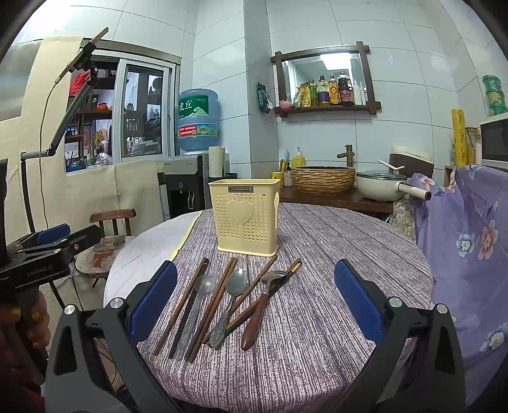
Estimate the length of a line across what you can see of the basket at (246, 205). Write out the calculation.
Physical span ≈ 13.6 cm
Opposite edges: (214, 217), (277, 217)
Span in pixels = 277 - 214 = 63 px
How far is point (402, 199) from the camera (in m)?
0.722
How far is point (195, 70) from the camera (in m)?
1.200
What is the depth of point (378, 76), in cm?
92.2
